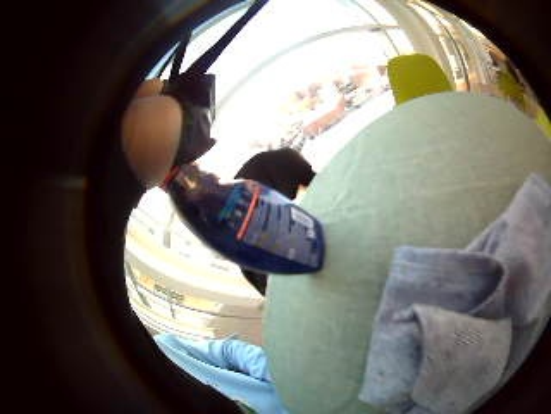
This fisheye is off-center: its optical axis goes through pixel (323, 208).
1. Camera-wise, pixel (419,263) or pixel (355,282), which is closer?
The nearer one is pixel (419,263).
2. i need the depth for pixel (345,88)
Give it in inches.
It's 79.2in away.
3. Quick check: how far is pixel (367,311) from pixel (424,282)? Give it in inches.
2.6in or so.
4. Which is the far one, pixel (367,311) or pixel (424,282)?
Farther: pixel (367,311)
